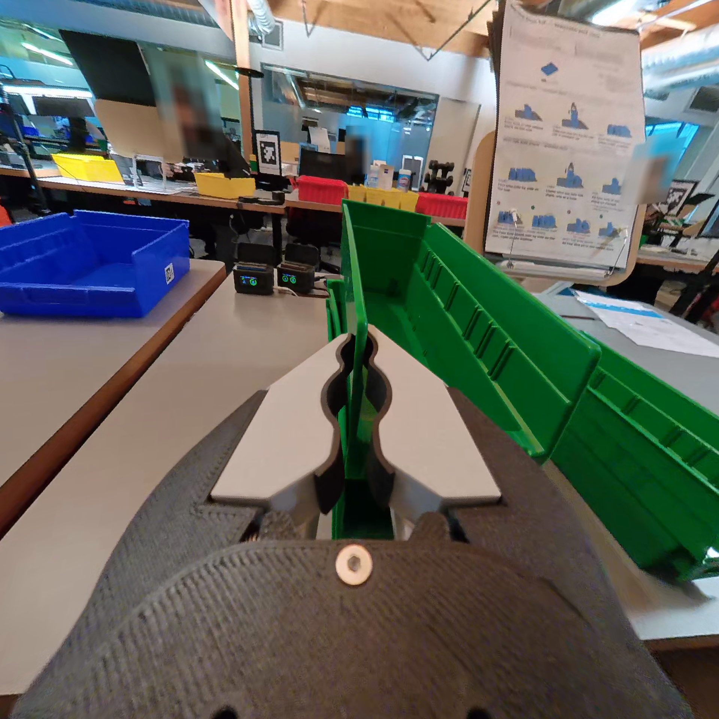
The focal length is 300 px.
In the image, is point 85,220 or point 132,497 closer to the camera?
point 132,497

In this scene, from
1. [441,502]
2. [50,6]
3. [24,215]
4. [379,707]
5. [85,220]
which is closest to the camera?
[379,707]

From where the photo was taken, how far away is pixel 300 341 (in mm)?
497

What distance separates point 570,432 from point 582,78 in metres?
0.640

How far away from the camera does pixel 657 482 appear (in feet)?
0.764

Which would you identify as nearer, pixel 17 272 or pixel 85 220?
pixel 17 272

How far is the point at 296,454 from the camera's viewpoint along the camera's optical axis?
0.074m

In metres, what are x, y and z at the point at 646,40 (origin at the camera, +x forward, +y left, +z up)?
(4.983, -4.748, 5.274)

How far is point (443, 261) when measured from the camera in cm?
29.0

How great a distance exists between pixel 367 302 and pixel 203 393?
0.225 m

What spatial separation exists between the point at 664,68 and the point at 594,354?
8.067 meters

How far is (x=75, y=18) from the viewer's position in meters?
4.516

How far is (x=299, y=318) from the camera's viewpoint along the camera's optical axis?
0.568 meters

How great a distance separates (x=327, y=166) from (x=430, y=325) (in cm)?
281.4

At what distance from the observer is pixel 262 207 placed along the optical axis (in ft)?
5.368

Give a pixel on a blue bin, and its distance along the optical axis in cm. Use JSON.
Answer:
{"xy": [89, 264], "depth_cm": 62.8}

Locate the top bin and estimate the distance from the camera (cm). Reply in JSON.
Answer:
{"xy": [467, 330], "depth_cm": 23.5}

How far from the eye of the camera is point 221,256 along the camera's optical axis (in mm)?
1875

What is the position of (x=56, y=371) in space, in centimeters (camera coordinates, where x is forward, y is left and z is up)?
(35.4, 35.5, -1.4)
